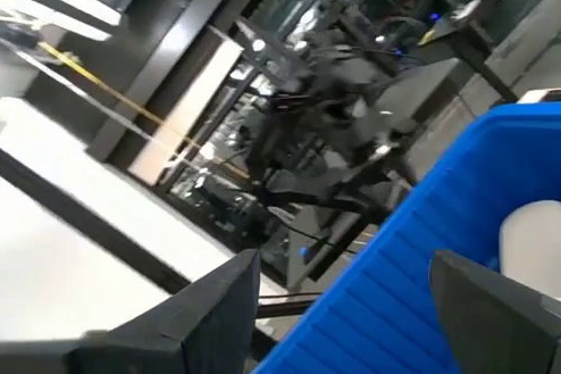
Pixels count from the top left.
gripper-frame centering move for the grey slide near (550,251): Right 228 millimeters, down 123 millimeters
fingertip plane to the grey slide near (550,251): 232 millimeters
